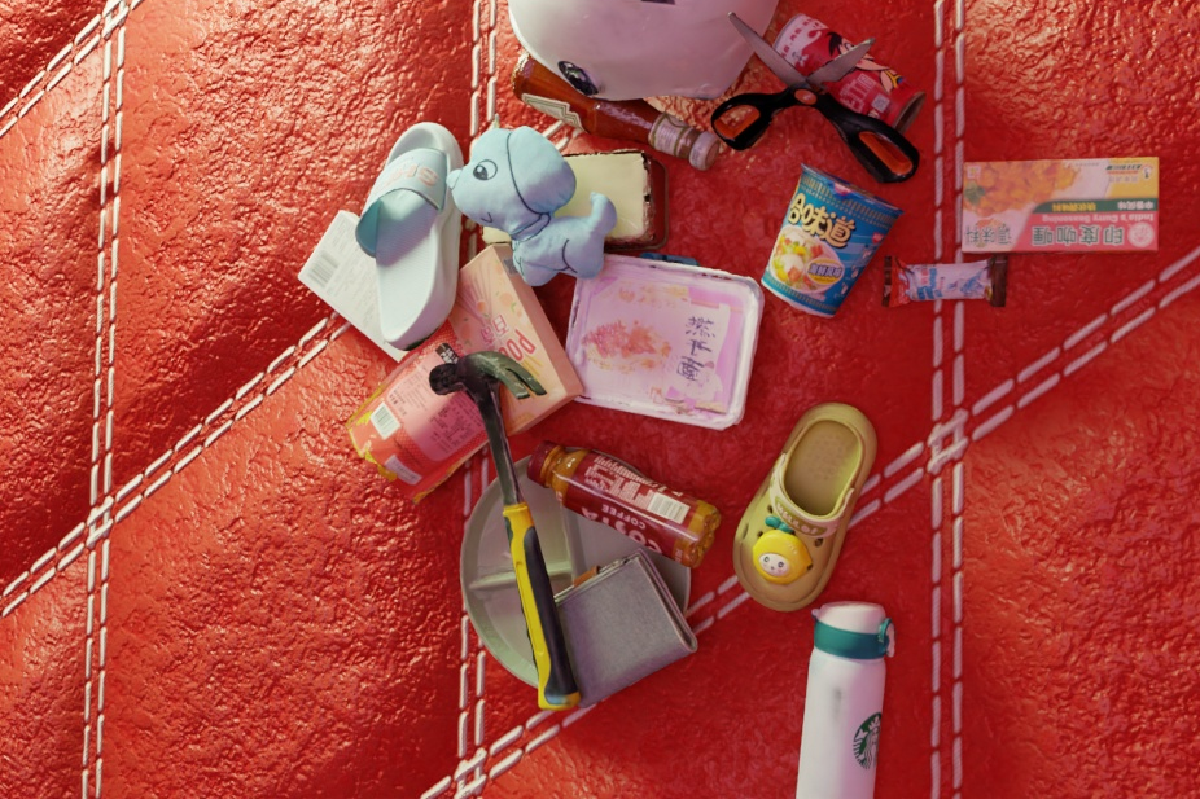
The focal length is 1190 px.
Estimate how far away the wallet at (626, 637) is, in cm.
105.8
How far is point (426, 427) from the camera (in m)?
1.099
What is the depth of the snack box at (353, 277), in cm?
118.0
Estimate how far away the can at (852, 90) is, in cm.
103.6
